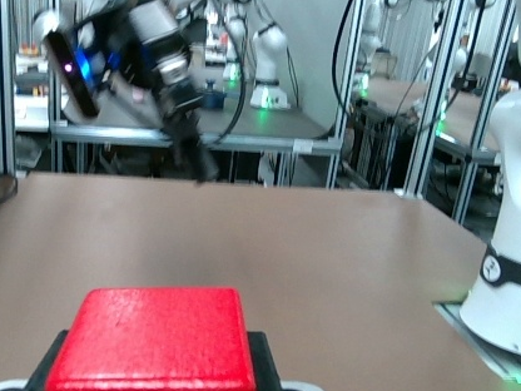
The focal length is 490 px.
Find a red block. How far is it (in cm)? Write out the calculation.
Location: (150, 384)
Edges: (48, 378), (253, 378)
Size in pixels = 253 - 48 = 205 px
True size: about 5.2 cm
Distance = focal length * true size / size in pixels = 490 * 5.2 / 205 = 12.4 cm
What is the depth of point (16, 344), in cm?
69.3
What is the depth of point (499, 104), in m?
0.781
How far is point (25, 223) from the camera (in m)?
1.065
